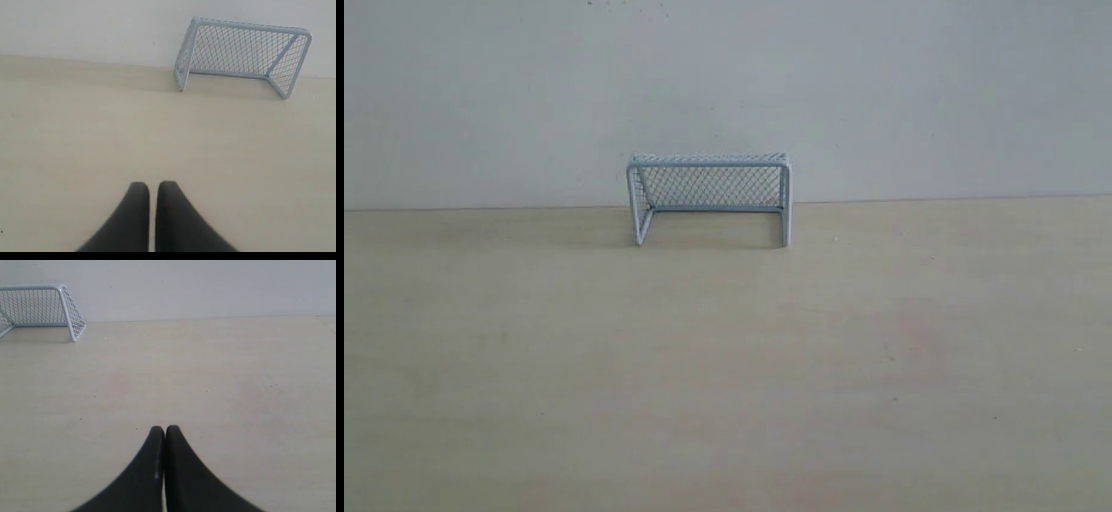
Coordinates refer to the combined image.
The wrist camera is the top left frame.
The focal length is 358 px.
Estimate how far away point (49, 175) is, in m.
0.394
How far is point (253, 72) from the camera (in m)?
0.710
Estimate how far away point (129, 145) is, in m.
0.462
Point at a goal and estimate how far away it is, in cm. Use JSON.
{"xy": [240, 55], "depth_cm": 68.5}
